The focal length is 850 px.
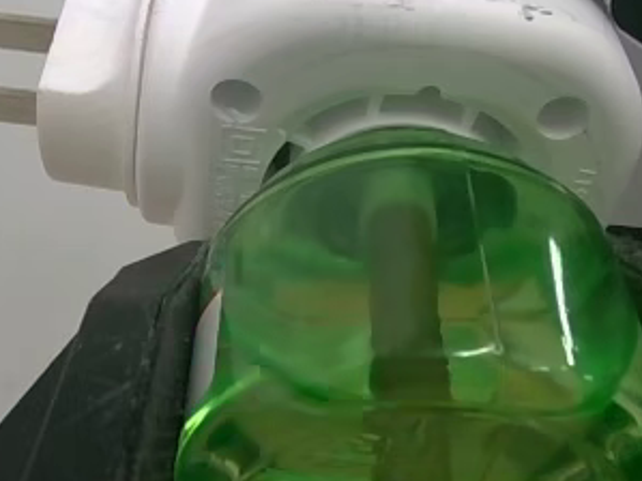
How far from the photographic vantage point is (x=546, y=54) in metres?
0.08

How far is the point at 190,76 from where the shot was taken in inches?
3.53

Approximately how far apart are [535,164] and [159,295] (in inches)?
1.77

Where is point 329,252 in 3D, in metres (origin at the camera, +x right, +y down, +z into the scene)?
(0.001, 0.001, 0.074)

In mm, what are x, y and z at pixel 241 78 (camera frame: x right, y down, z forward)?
(-8, -17, 88)

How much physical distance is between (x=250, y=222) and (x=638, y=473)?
0.04 meters

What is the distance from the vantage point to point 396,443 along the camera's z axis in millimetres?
68

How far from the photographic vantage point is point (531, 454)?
68 mm

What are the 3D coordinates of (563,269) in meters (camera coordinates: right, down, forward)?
(0.021, 0.002, 0.072)

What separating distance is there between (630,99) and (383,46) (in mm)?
28

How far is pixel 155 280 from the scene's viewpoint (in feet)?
0.26

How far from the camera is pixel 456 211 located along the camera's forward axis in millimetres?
74

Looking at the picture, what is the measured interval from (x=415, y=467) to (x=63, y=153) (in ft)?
0.17

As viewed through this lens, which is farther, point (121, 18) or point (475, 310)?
point (121, 18)

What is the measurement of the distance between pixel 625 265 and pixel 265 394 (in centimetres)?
3.7

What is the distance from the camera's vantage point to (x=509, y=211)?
0.245 ft

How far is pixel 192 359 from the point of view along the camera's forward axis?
74 millimetres

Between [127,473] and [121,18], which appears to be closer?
[127,473]

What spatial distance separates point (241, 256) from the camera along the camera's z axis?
76mm

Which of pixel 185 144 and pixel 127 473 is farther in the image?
pixel 185 144
